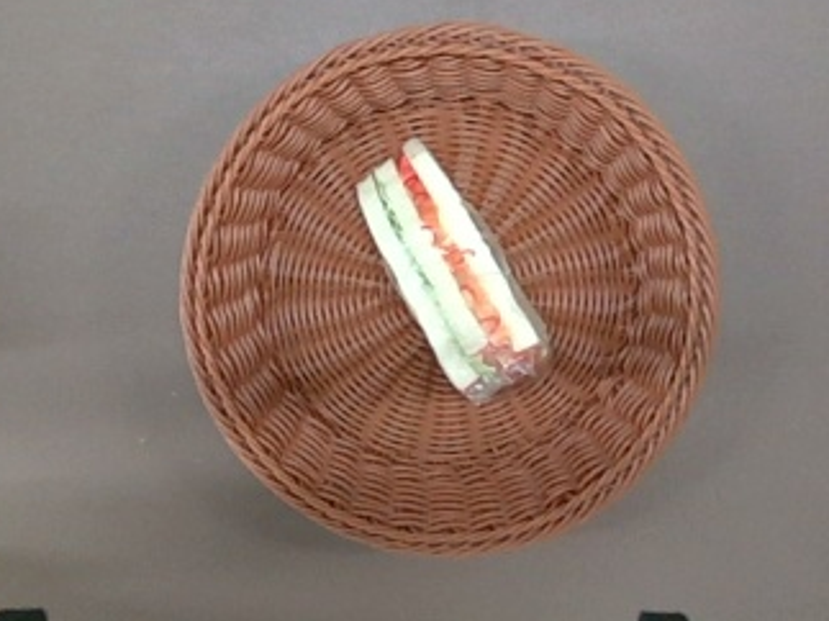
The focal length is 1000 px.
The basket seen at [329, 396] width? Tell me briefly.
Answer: Looks like 293 mm.
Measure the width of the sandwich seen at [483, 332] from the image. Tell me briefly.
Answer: My estimate is 55 mm.
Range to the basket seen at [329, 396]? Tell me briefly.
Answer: Estimated at 597 mm.
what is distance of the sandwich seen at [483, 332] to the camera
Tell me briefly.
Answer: 493 mm, roughly.
